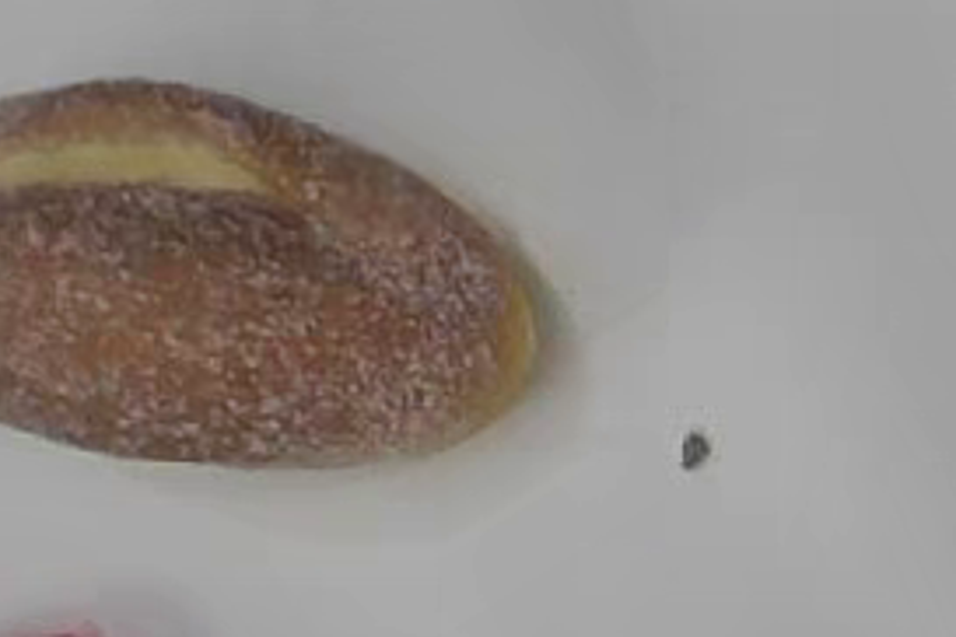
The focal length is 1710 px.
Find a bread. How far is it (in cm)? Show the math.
Position in the image: (148, 271)
Endpoints: (187, 458), (223, 96)
Size in pixels = sqrt((223 - 187)^2 + (458 - 96)^2) = 364 px
Physical size: about 5.8 cm
Distance = focal length * physical size / size in pixels = 1710 * 5.8 / 364 = 27.2 cm
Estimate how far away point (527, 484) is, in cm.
32.2
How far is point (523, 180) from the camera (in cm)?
32.1
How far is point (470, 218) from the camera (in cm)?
29.9
